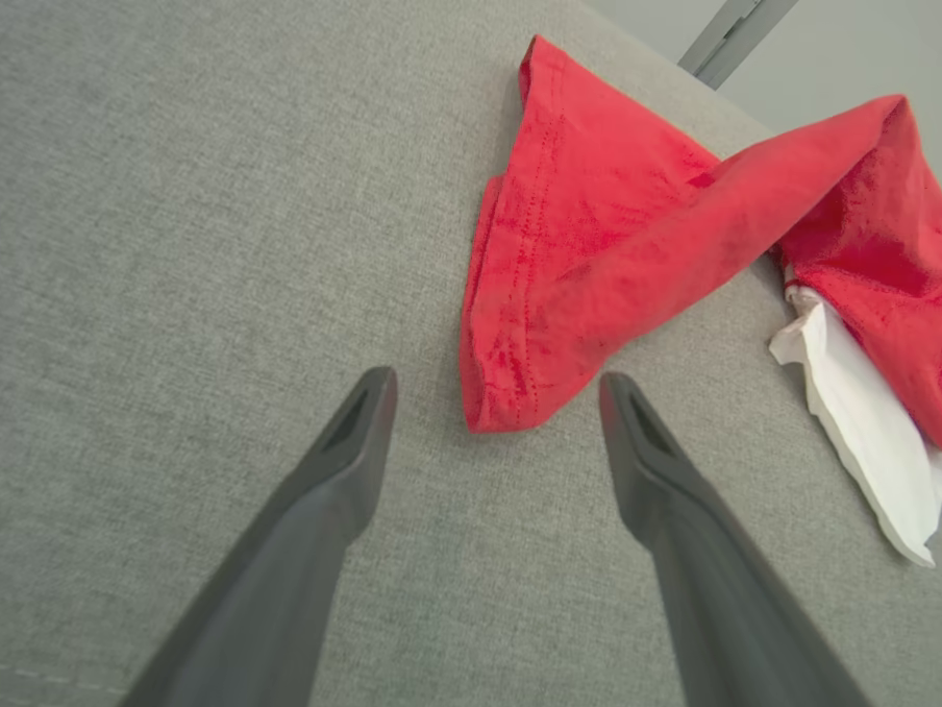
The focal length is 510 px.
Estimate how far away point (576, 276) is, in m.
0.16
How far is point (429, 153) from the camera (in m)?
0.20
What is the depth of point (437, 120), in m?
0.21
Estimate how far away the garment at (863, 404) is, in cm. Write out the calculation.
True size: about 13.4 cm
Endpoints: (790, 286), (937, 523)
Size in the image = sqrt((937 - 790)^2 + (523 - 286)^2) = 279 px
Depth = focal length * true size / size in the image = 510 * 13.4 / 279 = 24.5 cm
